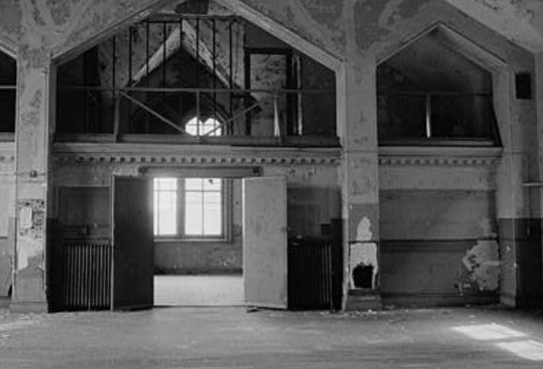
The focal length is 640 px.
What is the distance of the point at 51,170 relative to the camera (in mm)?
8493

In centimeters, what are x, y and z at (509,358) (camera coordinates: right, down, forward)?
(207, 152, 582)

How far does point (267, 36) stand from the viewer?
11283 mm

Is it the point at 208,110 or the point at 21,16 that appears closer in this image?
the point at 21,16

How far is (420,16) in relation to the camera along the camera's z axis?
29.9ft

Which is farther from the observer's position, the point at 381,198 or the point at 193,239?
the point at 193,239

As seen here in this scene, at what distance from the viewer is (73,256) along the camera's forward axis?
337 inches

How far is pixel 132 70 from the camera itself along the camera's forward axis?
44.4ft

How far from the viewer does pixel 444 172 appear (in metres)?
9.34

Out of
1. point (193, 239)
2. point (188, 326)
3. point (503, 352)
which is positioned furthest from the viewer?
point (193, 239)

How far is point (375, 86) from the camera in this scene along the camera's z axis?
9017 mm

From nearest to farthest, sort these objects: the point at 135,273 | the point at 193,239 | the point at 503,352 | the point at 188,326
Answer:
the point at 503,352, the point at 188,326, the point at 135,273, the point at 193,239

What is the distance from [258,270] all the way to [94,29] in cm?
400

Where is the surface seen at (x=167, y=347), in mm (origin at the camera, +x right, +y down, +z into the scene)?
(-1000, 1565, 6170)

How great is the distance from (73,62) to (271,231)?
4.42m

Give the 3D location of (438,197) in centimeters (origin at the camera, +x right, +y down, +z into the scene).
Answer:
(236, 18, 932)

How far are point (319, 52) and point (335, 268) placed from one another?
3.01 metres

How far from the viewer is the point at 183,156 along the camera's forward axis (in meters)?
8.88

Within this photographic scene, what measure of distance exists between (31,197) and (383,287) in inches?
194

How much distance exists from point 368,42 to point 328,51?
0.59 m

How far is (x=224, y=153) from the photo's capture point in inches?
352

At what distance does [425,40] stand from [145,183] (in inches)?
190
